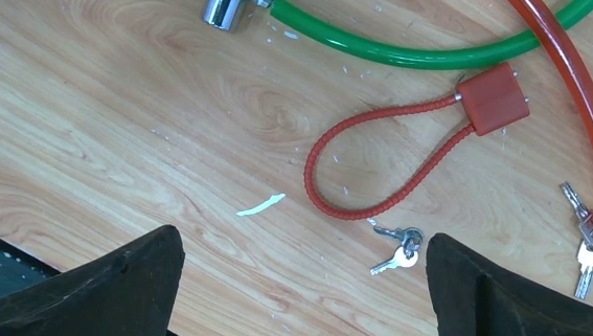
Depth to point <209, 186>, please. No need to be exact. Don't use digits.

twenty-nine centimetres

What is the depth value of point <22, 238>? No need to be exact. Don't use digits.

thirty-one centimetres

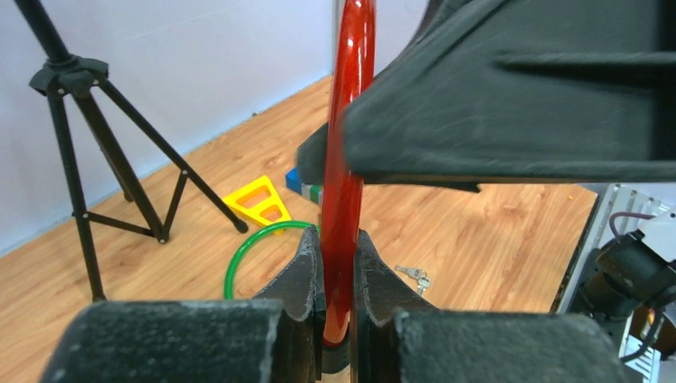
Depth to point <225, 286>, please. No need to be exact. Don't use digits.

fifty-one centimetres

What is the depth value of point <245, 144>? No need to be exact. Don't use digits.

seventy-five centimetres

